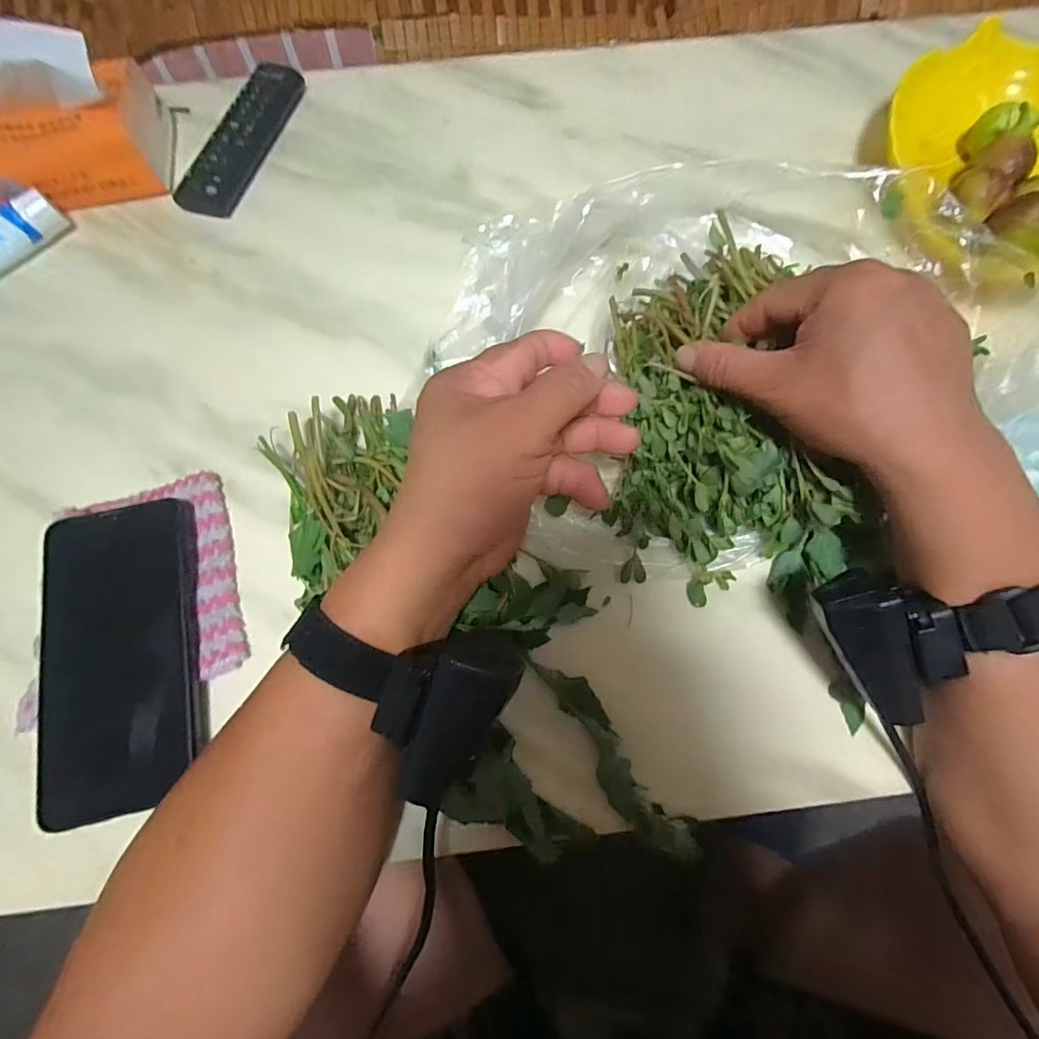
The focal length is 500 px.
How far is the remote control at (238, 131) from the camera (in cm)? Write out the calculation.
Opposite edges: (292, 67), (196, 213)
Physical size across the view ≈ 14.7 cm
Size in the image = √((292 - 196)² + (213 - 67)²) = 175 px
Distance = focal length × physical size / size in the image = 500 × 14.7 / 175 = 42.0 cm
